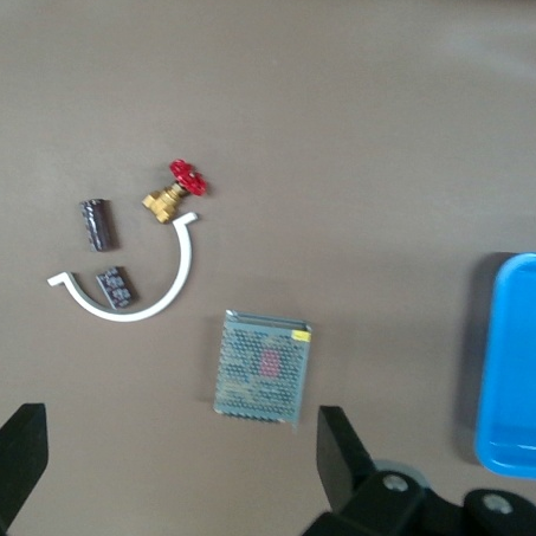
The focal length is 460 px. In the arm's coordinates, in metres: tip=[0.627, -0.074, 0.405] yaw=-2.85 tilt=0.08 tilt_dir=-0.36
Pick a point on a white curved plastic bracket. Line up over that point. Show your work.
White curved plastic bracket: pixel (63, 278)
Going straight down, the gripper lands at: (225, 294)
Error right in the image: about -0.202 m
Error up in the image: about 0.022 m
Image right, in the arm's axes = (cos(yaw), sin(yaw)) = (cos(-2.85), sin(-2.85)) = (-0.958, -0.287)
Image up, in the arm's axes = (-sin(yaw), cos(yaw)) = (0.287, -0.958)
Move = error right * image right + error up * image up = -0.202 * (-0.958, -0.287) + 0.022 * (0.287, -0.958) = (0.200, 0.037) m
Target = tip + move = (0.627, -0.074) + (0.200, 0.037) = (0.827, -0.037) m
Length of the move = sqrt(0.200^2 + 0.037^2) = 0.203 m
Lined up before the move (within 0.02 m)? 0.203 >= 0.02, so no
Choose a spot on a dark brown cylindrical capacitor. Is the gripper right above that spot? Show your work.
Dark brown cylindrical capacitor: pixel (95, 210)
Going straight down, the gripper lands at: (225, 294)
Error right in the image: about -0.156 m
Error up in the image: about 0.106 m
Image right, in the arm's axes = (cos(yaw), sin(yaw)) = (cos(-2.85), sin(-2.85)) = (-0.958, -0.287)
Image up, in the arm's axes = (-sin(yaw), cos(yaw)) = (0.287, -0.958)
Move = error right * image right + error up * image up = -0.156 * (-0.958, -0.287) + 0.106 * (0.287, -0.958) = (0.180, -0.057) m
Target = tip + move = (0.627, -0.074) + (0.180, -0.057) = (0.807, -0.131) m
Length of the move = sqrt(0.180^2 + (-0.057)^2) = 0.189 m
Lined up (within 0.02 m)? 0.189 >= 0.02, so no
